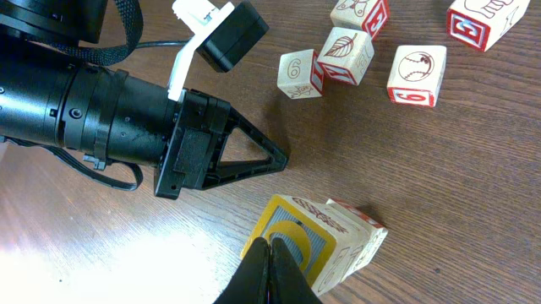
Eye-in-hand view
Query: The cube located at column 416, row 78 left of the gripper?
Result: no
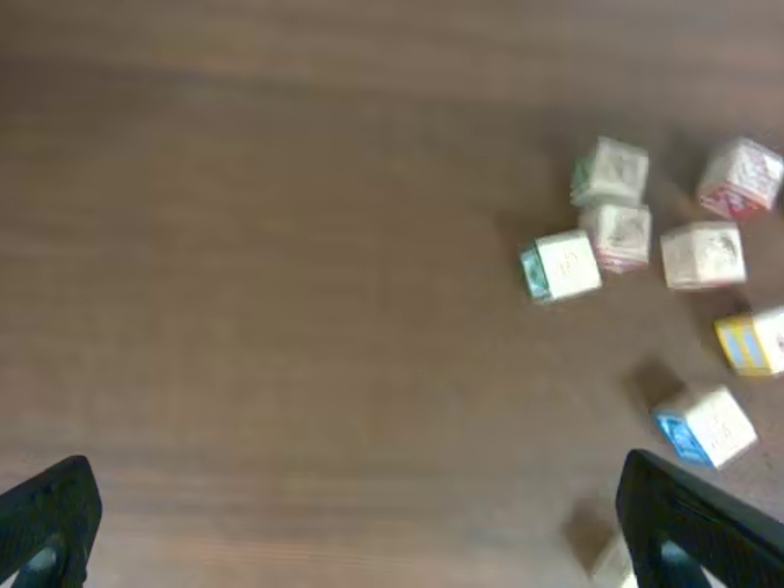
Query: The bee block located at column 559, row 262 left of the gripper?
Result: no
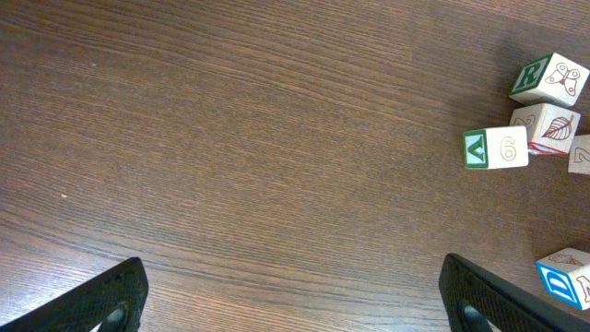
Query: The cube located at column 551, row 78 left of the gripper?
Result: no
